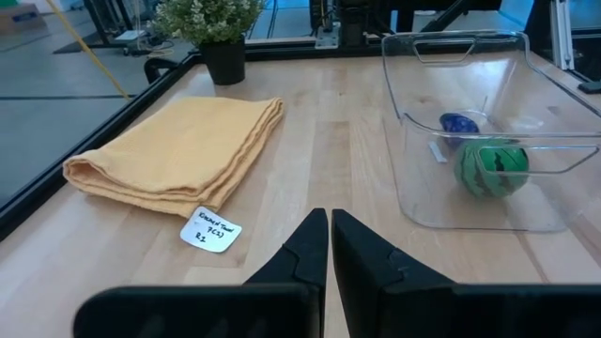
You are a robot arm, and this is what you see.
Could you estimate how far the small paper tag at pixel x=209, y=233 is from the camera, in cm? 29cm or so.
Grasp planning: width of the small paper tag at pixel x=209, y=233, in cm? It's about 3cm across.
